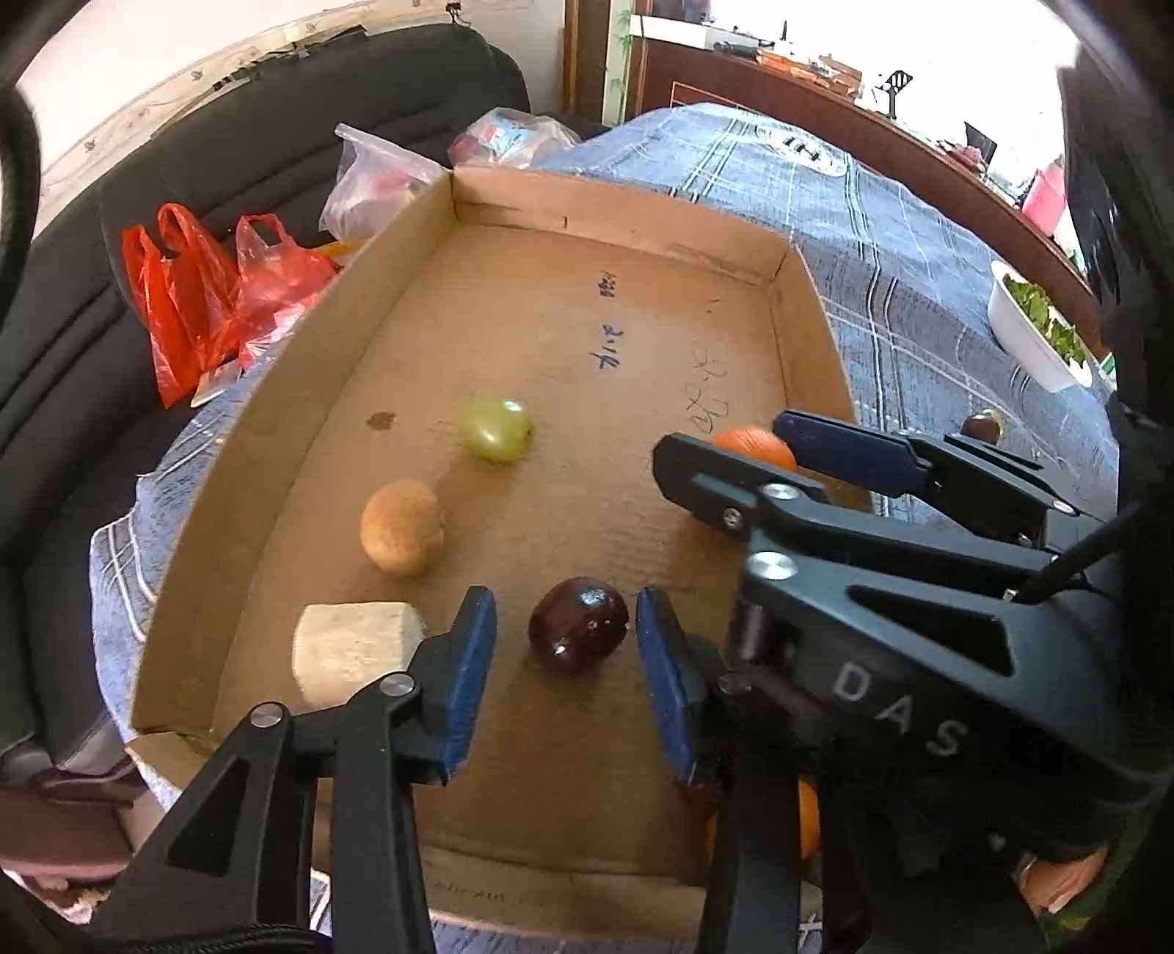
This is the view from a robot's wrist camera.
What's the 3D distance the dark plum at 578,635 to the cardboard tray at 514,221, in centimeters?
~23.2 centimeters
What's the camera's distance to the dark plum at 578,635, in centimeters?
~11.4 centimeters
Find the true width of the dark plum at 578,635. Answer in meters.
~0.029 meters
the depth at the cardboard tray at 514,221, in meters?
~0.236 meters
